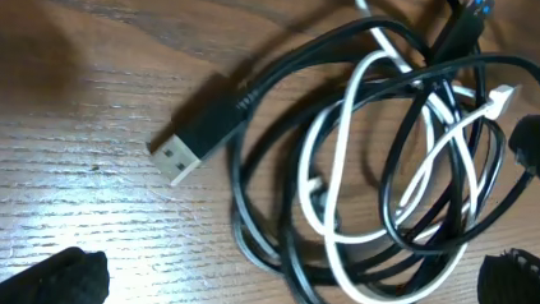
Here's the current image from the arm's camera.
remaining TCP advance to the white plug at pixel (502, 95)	12.3 centimeters
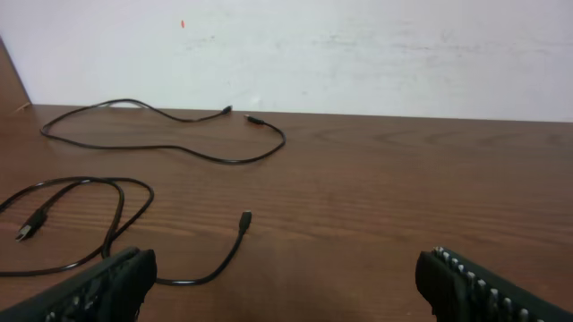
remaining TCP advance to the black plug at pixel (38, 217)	19.5 centimeters
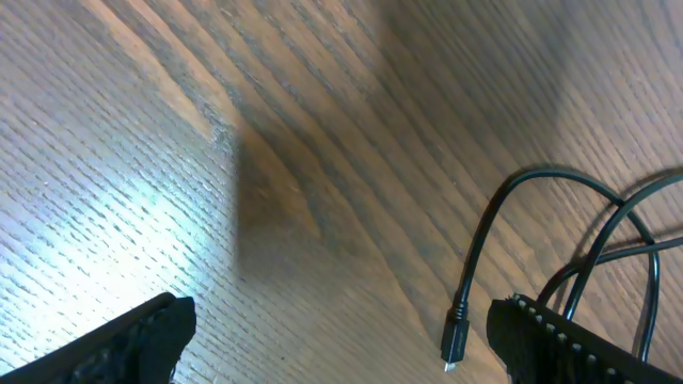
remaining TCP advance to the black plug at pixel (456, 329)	5.5 centimeters
